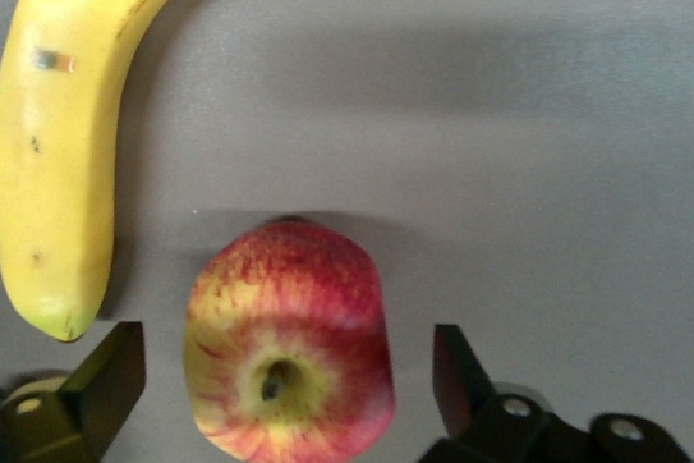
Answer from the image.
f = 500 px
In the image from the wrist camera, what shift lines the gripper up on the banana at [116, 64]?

Move 54 mm to the left and 94 mm up.

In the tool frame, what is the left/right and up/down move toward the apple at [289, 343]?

2 mm to the right and 16 mm up, then it's aligned.

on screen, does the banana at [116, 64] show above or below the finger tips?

In the photo, the banana at [116, 64] is above the finger tips.

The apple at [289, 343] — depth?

136 mm, roughly.

